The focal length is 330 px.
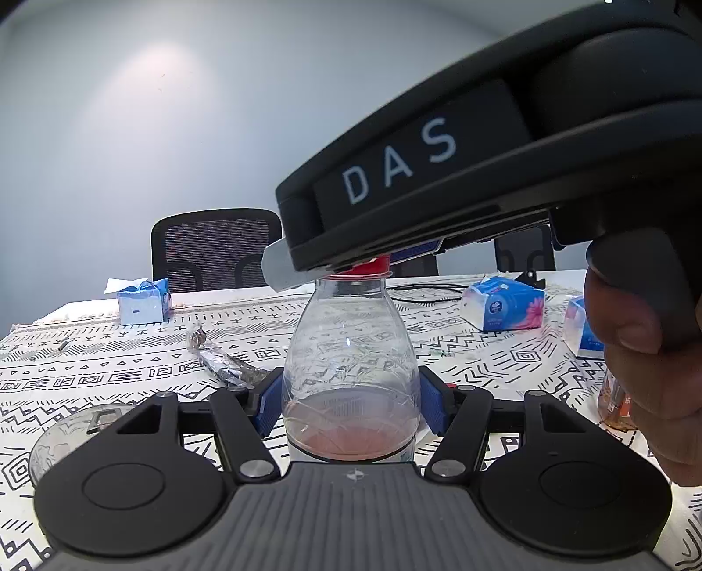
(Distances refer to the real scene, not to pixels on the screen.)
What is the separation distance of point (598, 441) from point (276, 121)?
181.3 centimetres

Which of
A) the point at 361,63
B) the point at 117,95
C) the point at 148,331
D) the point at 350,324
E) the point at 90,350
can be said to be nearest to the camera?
the point at 350,324

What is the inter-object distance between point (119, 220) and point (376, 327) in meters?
1.71

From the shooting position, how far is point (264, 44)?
1.40 m

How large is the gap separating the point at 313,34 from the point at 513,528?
2175 mm

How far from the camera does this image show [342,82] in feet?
5.25

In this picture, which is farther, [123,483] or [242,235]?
[242,235]

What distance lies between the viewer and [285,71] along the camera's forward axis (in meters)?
1.48

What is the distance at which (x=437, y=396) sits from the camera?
0.11 m

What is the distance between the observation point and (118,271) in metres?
1.33

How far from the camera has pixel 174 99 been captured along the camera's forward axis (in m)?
1.29

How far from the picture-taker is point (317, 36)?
1492 mm

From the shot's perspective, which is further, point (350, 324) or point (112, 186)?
point (112, 186)

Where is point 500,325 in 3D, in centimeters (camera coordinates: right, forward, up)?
(22.0, 45.4, -4.4)

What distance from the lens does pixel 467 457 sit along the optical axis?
0.212 ft

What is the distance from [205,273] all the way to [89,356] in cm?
54.5

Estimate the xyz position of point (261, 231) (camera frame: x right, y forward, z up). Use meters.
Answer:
(-0.269, 0.923, 0.188)

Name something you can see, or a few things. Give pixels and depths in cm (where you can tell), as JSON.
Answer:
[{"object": "cap", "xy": [373, 266]}, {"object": "patterned tablecloth", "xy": [110, 374], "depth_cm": 30.5}, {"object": "crumpled wrapper", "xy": [220, 356]}, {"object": "clear glass dish", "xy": [66, 435]}, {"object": "clear plastic bottle", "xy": [351, 352]}]
